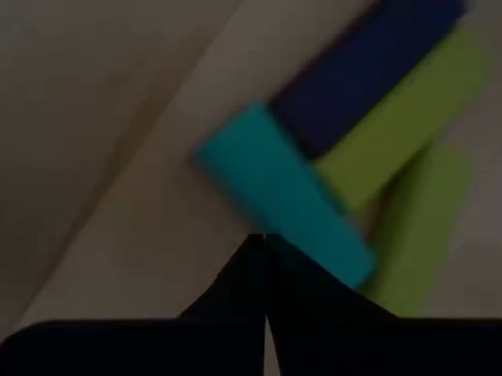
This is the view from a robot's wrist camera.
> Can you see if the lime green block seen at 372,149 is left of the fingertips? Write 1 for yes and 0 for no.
0
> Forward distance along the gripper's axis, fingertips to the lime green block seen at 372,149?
2.5 cm.
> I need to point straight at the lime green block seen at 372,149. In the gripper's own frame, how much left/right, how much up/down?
Right 4.1 cm / up 2.7 cm.
